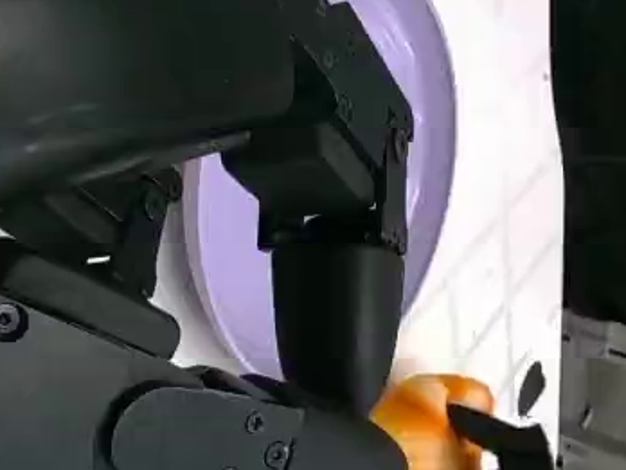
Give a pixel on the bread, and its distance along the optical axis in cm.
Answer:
(429, 433), 37.5 cm

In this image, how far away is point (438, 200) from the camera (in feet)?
1.272

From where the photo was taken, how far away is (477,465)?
1.308ft

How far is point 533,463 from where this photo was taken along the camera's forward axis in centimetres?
35.3

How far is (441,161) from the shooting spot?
38.3 cm

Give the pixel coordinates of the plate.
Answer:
(425, 85)
